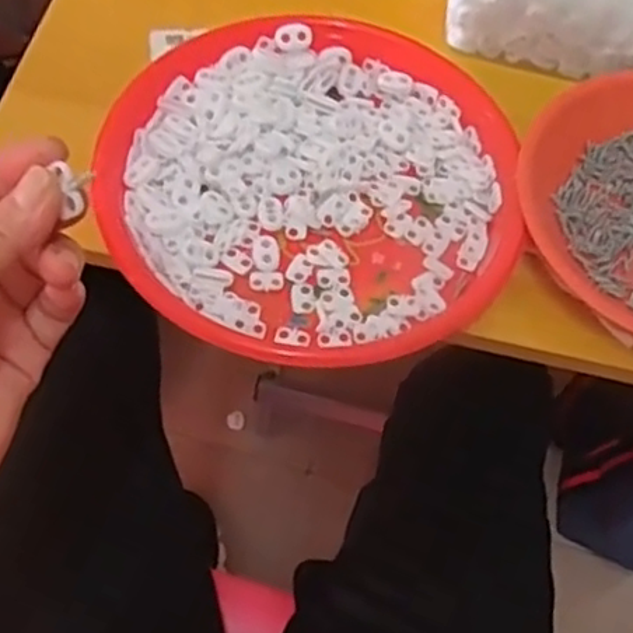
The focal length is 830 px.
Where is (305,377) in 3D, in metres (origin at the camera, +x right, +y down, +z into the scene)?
(-0.012, 0.066, 0.886)

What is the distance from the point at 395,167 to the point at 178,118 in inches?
5.13

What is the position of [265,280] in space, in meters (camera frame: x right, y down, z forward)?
(-0.028, -0.019, 0.460)

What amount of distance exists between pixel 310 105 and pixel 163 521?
28.8cm

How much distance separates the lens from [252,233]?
0.472 m

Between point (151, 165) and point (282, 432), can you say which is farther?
point (282, 432)

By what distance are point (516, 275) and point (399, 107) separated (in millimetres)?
132

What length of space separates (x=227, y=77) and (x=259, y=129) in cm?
4.1

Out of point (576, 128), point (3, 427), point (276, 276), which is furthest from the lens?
point (576, 128)

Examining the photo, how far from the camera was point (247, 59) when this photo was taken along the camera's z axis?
519 millimetres

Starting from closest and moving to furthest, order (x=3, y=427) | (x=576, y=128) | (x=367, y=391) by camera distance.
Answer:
(x=3, y=427)
(x=576, y=128)
(x=367, y=391)

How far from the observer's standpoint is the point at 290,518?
2.969 ft

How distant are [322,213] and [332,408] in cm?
44.6

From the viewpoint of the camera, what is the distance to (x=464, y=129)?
51.4cm

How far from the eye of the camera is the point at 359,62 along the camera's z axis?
1.761 ft

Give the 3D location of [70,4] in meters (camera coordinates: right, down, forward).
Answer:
(-0.160, -0.200, 0.558)

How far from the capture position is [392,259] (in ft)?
1.558

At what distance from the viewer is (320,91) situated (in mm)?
522

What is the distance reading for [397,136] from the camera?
511 mm

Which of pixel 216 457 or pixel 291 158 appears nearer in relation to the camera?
pixel 291 158

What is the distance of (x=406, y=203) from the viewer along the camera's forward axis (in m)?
0.492

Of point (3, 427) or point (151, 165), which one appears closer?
point (3, 427)

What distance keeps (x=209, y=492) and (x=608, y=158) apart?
59.1 centimetres
